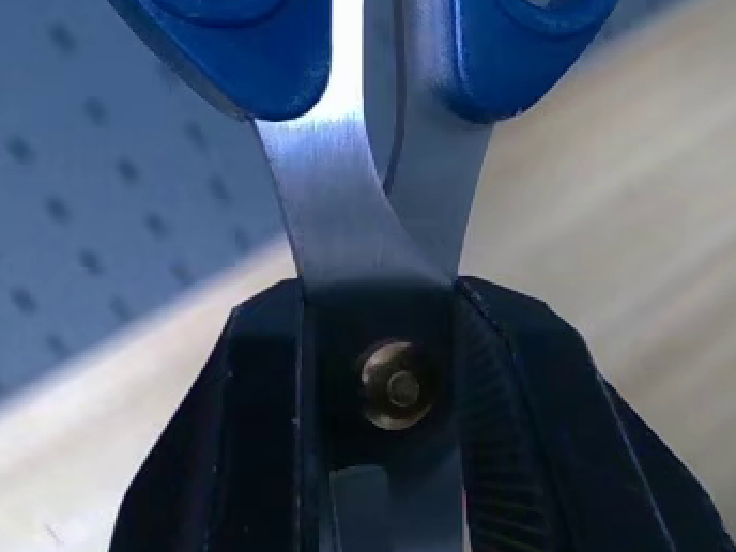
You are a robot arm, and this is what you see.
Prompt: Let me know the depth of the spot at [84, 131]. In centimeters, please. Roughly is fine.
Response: 27 centimeters

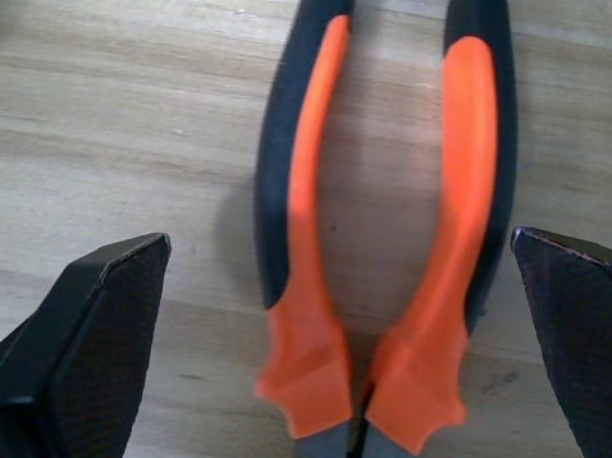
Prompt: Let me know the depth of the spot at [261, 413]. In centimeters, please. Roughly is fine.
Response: 12 centimeters

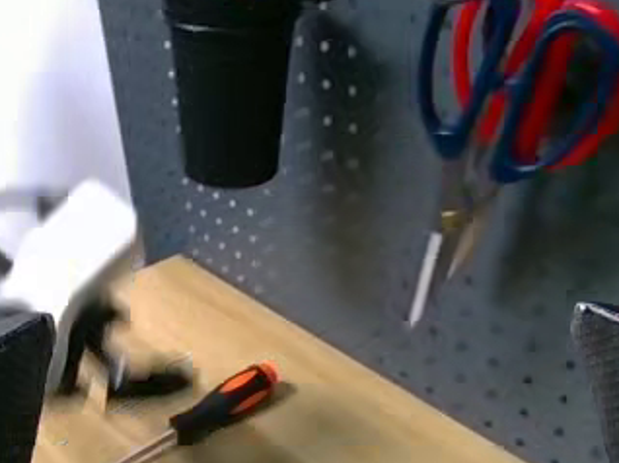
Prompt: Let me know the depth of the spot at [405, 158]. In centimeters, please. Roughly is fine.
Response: 49 centimeters

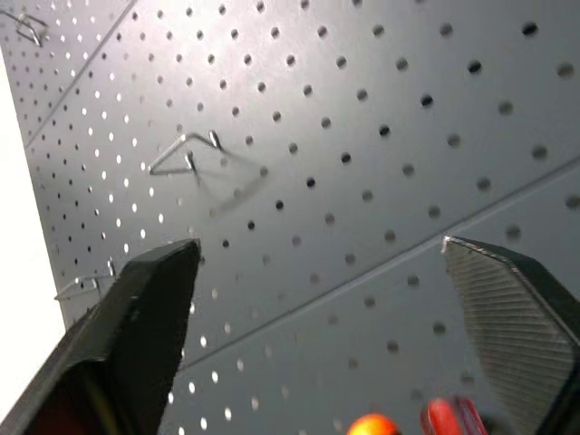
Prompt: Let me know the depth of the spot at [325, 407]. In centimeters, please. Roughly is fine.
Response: 22 centimeters

